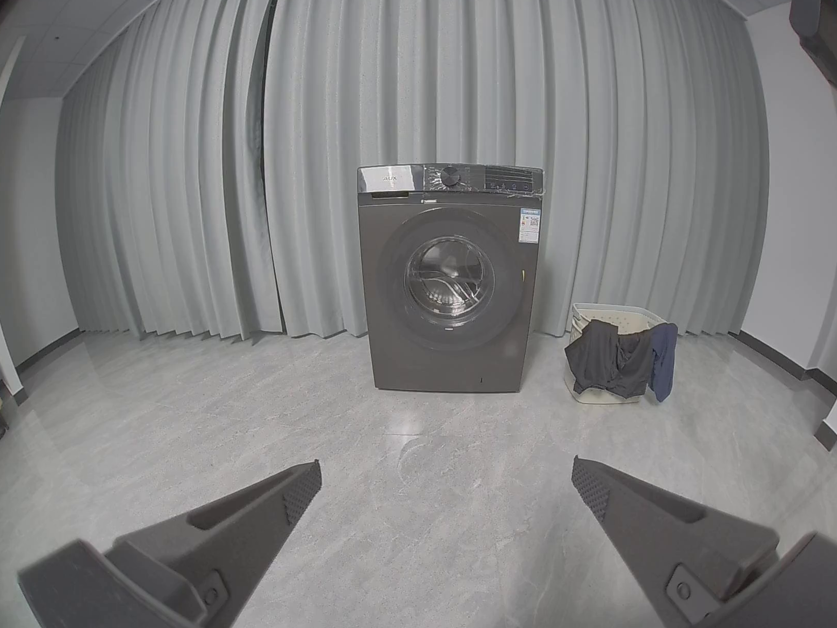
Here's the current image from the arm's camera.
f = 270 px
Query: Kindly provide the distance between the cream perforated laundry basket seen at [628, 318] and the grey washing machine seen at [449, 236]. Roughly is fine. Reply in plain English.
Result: Estimated: 35 inches.
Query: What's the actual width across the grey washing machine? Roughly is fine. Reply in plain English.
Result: Something like 23 inches.
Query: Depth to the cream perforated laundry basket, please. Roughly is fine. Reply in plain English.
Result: Maybe 42 inches.
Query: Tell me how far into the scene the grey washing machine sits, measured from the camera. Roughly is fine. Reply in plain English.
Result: Close to 32 inches.
